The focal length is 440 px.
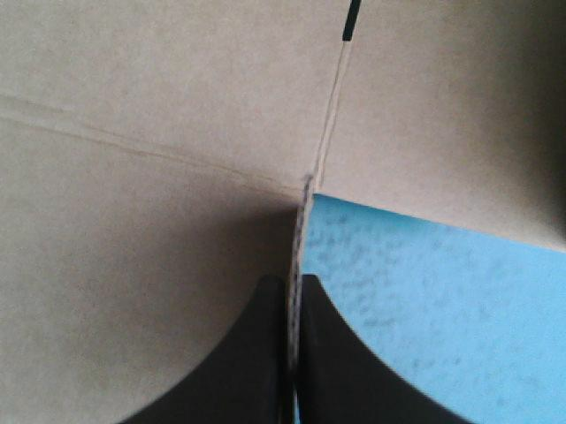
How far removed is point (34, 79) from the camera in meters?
0.169

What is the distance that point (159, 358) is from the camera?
177 millimetres

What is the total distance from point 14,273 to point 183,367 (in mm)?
74

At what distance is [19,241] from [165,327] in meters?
0.065

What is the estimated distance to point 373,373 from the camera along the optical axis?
0.241ft

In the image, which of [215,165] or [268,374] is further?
[215,165]

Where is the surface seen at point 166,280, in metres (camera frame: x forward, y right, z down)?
(0.177, -0.047, 0.036)

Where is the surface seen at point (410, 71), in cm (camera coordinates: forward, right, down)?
(19.7, 5.8, -5.4)

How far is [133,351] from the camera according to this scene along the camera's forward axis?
0.576 feet

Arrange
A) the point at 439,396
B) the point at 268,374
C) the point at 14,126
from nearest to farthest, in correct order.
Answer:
the point at 268,374 < the point at 14,126 < the point at 439,396

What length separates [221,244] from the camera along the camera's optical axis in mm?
181

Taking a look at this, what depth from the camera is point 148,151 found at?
17.7cm

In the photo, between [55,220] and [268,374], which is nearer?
[268,374]

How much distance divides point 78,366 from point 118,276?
0.038 metres

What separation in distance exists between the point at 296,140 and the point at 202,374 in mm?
127

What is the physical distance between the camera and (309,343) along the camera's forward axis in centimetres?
8.4

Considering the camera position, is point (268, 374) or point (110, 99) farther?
point (110, 99)

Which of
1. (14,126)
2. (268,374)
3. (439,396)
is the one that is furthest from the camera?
(439,396)

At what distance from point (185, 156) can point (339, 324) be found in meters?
0.110

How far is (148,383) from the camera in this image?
177 millimetres

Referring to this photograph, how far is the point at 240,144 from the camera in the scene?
18.3cm

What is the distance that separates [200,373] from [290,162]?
121 mm

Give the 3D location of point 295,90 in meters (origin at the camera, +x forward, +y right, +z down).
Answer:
(0.188, 0.006, -0.043)
